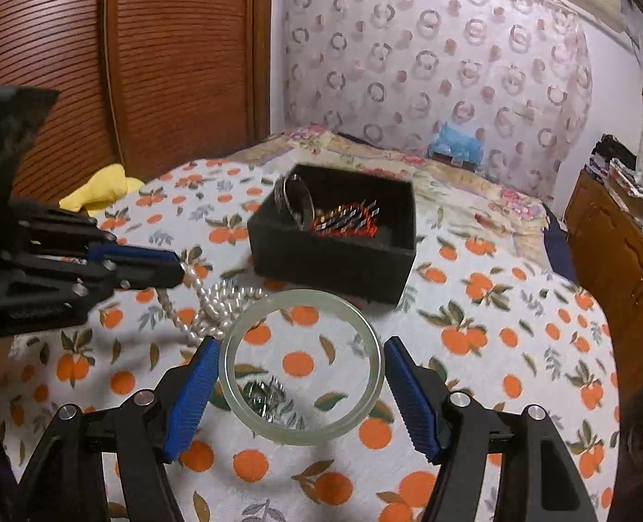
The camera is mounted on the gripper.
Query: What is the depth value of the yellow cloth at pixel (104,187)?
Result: Roughly 0.515 meters from the viewpoint.
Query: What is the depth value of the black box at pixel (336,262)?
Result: Roughly 0.214 meters from the viewpoint.
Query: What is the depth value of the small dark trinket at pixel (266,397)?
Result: Roughly 0.165 meters from the viewpoint.
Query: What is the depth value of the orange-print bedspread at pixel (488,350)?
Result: Roughly 0.196 meters from the viewpoint.
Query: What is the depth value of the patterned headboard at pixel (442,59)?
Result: Roughly 1.435 meters from the viewpoint.
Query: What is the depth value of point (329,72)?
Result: Roughly 1.806 meters from the viewpoint.
